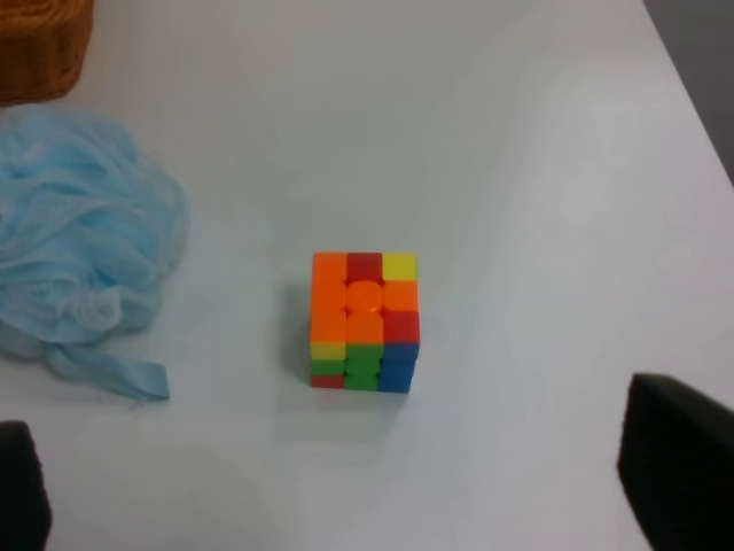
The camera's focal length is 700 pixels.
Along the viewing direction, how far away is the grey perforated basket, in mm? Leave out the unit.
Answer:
No grey perforated basket visible
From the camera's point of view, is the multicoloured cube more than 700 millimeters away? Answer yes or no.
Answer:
No
